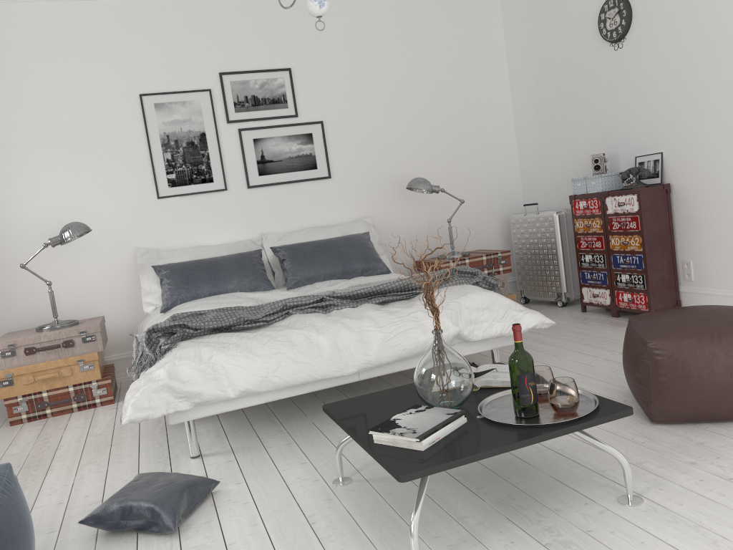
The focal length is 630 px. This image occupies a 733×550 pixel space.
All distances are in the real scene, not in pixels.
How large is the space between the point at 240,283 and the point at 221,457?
70.1 inches

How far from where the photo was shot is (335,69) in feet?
17.8

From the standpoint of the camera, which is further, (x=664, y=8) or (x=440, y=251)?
(x=440, y=251)

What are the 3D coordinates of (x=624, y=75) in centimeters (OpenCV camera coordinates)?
(188, -145, 461)

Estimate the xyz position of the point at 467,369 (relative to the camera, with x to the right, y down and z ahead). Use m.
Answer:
(0.35, 0.32, 2.19)

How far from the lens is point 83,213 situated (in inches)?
190

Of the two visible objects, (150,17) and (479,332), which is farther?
(150,17)

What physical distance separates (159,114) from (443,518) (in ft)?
13.0

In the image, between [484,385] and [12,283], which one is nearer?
[484,385]

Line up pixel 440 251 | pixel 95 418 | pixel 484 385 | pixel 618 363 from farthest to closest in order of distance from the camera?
pixel 440 251 → pixel 95 418 → pixel 618 363 → pixel 484 385

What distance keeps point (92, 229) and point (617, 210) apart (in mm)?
3890

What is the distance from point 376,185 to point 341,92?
0.85m

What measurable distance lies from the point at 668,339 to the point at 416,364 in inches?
48.2

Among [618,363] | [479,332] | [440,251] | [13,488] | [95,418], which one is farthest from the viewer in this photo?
[440,251]

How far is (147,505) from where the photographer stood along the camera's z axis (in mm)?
2304

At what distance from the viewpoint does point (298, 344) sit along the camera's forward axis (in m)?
3.07

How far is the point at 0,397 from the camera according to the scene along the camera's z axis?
406cm

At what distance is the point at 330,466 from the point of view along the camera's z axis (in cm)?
269

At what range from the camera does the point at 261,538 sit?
2160 mm

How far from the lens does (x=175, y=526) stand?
2246 mm

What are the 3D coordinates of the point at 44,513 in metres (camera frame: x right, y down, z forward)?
(-1.33, 0.99, 2.63)

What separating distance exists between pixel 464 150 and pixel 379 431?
427 centimetres

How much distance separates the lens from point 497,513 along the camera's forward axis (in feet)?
6.89
